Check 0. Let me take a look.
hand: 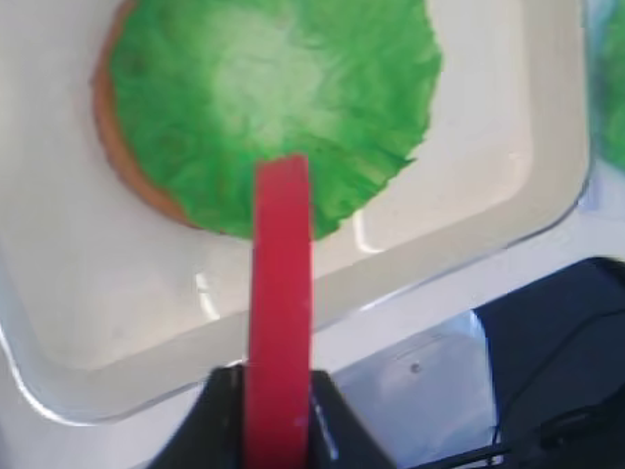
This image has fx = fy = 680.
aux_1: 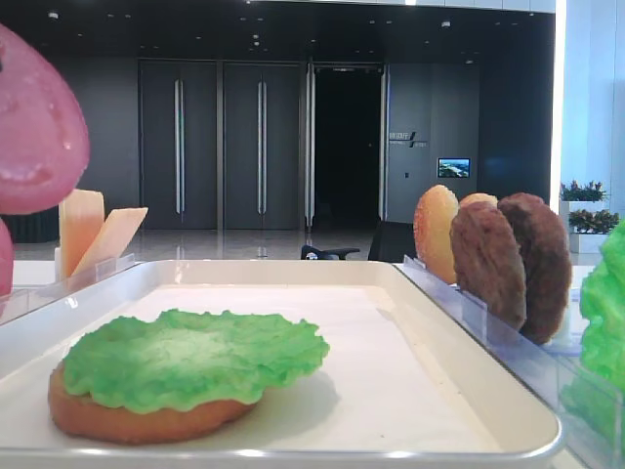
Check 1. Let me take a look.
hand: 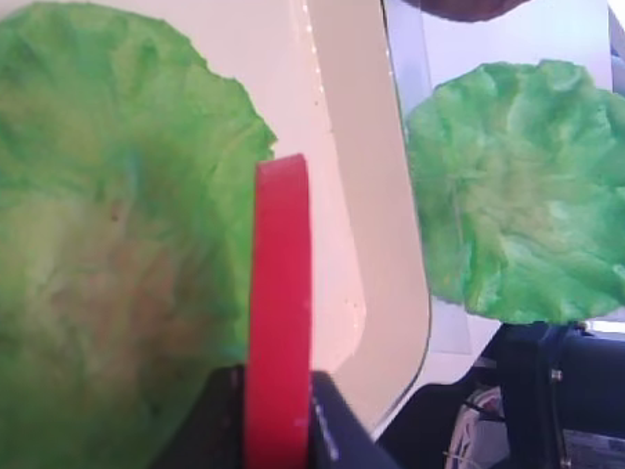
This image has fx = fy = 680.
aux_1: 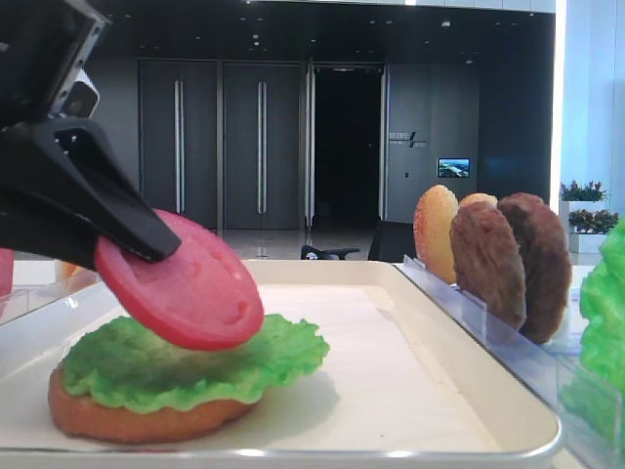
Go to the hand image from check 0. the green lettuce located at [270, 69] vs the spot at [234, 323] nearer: the green lettuce located at [270, 69]
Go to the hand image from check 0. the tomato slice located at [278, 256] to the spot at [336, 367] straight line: 21.8 centimetres
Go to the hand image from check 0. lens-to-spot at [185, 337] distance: 26.0 centimetres
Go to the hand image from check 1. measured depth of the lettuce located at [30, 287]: 12.9 centimetres
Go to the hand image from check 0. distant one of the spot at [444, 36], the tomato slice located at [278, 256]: the spot at [444, 36]
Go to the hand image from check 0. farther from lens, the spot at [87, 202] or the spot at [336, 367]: the spot at [336, 367]
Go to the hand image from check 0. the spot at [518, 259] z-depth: 33.5 centimetres
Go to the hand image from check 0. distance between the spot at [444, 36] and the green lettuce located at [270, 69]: 9.5 centimetres
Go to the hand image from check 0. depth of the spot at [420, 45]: 24.9 centimetres
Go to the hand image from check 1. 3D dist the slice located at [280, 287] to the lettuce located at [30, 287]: 6.5 centimetres
